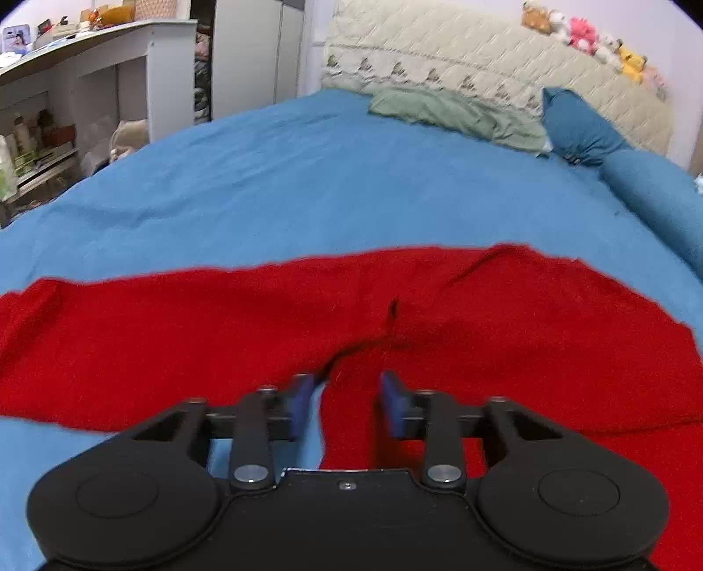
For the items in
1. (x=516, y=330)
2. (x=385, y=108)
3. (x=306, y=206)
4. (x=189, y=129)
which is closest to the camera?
(x=516, y=330)

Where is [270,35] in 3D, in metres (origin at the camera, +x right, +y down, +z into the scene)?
(-0.335, -1.183, 1.056)

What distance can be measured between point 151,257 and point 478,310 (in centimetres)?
26.0

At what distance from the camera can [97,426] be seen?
0.402 ft

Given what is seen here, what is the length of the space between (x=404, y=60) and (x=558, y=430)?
1602 millimetres

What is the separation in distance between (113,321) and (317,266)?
0.501 ft

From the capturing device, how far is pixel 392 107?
936 mm

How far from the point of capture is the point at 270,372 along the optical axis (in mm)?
166

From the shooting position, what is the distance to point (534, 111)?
112.0 cm

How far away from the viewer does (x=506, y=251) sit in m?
0.307

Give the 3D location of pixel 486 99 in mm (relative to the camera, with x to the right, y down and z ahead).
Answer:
(634, -915, 1167)

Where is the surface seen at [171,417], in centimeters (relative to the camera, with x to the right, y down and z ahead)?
(-5.2, 3.5, 8.4)

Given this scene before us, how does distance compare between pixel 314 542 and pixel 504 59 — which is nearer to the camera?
pixel 314 542

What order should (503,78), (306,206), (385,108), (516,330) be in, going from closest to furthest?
(516,330) < (306,206) < (385,108) < (503,78)

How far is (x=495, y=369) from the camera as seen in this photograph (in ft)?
0.594

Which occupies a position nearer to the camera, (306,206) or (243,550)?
(243,550)

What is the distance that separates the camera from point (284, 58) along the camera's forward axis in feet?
3.994

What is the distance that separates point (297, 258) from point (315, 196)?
0.129 m

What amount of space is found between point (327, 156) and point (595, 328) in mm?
439

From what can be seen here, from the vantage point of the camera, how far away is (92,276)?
8.04 inches

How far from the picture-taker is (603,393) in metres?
0.169

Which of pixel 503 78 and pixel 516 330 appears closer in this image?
pixel 516 330

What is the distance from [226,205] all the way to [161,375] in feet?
0.697
